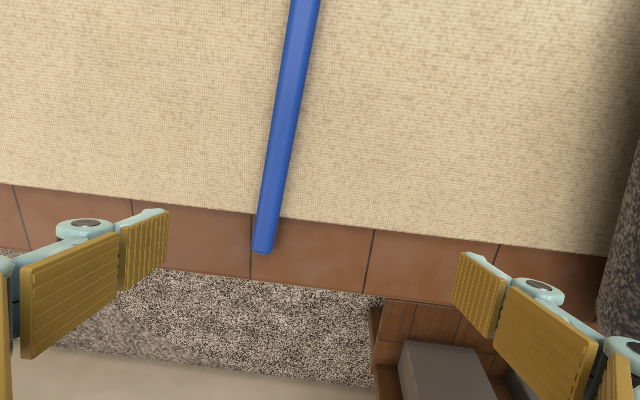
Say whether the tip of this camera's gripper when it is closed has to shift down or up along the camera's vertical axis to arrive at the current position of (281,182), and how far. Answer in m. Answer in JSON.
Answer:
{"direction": "up", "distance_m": 0.052}

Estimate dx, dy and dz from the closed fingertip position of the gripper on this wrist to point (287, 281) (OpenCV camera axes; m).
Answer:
(-0.036, 0.066, 0.199)

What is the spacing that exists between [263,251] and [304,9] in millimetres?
240

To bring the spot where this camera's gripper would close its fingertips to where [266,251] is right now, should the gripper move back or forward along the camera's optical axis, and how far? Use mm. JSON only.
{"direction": "forward", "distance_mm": 161}

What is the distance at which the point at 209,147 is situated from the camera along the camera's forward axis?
0.330 meters

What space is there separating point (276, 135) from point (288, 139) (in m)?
0.012

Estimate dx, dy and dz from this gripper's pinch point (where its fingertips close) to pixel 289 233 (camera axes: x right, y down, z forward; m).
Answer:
(-0.031, 0.004, 0.173)

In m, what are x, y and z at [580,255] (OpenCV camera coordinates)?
(0.289, 0.061, 0.355)

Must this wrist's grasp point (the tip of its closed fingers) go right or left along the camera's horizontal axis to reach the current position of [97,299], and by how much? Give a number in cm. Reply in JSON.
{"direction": "left", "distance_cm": 9.0}

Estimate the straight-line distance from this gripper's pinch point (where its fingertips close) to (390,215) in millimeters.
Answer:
169

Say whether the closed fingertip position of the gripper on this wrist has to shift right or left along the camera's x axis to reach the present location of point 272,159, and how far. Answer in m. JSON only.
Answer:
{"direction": "left", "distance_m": 0.043}

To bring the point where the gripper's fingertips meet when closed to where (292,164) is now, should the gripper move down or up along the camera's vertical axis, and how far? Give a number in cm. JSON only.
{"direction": "up", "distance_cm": 7.1}

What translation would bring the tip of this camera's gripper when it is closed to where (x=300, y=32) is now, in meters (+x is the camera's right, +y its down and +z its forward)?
(-0.013, -0.177, 0.075)

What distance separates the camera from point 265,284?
131.1 centimetres

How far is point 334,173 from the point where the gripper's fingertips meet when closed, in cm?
14.9

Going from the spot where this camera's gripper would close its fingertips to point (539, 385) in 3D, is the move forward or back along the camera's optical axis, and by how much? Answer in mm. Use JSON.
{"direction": "back", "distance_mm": 73}

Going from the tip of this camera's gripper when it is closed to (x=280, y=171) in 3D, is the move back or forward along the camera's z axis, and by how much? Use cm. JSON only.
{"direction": "forward", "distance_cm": 12.4}

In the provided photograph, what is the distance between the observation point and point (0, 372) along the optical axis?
0.061 metres

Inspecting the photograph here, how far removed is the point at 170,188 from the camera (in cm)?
35.1
